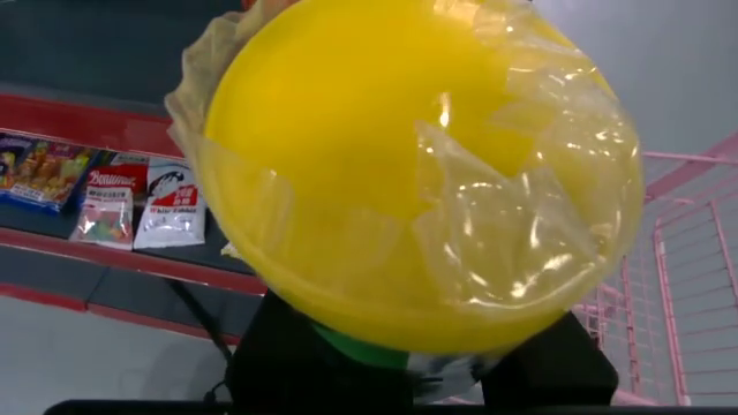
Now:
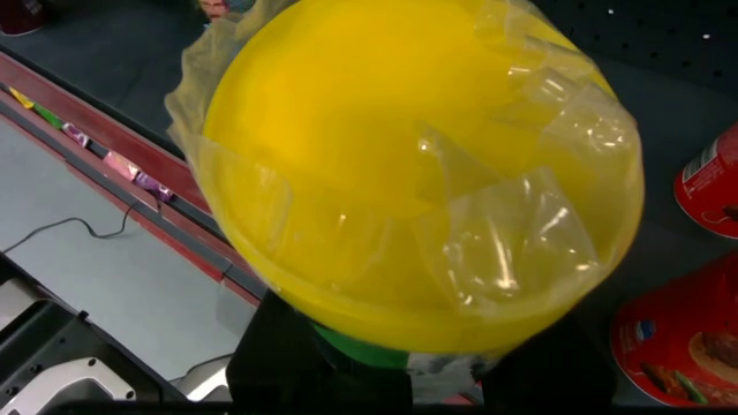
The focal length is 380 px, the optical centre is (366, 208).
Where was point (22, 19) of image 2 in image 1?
out of view
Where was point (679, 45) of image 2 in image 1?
out of view
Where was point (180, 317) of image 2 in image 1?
[49, 366]
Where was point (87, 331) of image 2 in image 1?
out of view
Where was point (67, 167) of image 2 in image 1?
out of view
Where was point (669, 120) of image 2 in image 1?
out of view
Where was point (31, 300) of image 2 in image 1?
out of view
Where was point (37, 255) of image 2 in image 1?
out of view
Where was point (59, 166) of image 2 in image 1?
out of view
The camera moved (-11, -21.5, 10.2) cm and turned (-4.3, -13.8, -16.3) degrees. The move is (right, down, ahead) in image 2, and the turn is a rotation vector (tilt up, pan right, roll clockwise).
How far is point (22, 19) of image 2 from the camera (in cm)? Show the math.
In image 1: out of view, so can't triangulate
Depth by eye ≈ 43.4 cm
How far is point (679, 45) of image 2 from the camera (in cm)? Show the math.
In image 1: out of view, so can't triangulate
Depth by eye ≈ 31.6 cm
